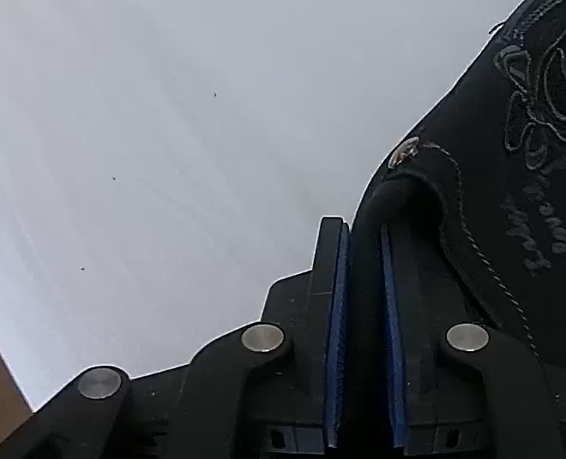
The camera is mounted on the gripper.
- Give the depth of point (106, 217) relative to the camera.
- 8.8 inches
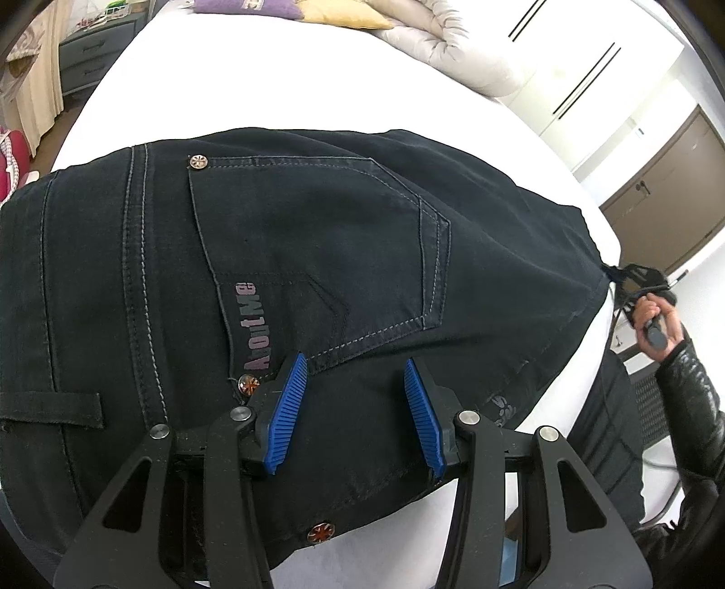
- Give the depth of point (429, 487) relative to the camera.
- 4.3 inches
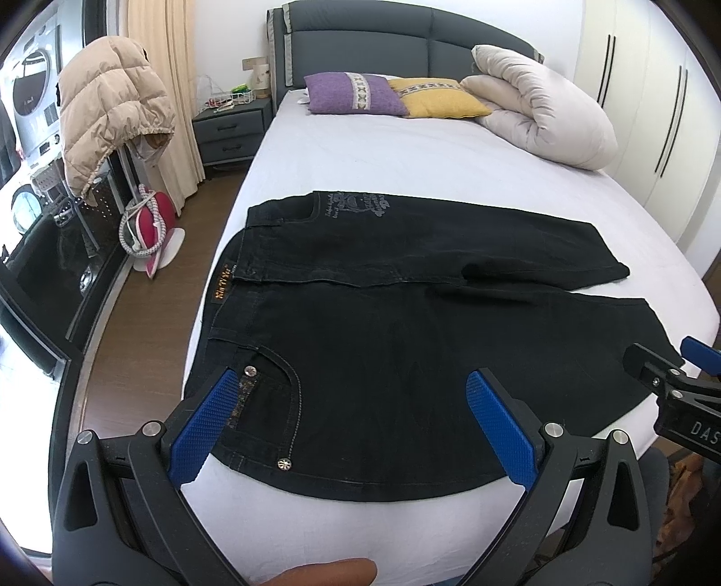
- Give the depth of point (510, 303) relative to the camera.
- 12.1 inches
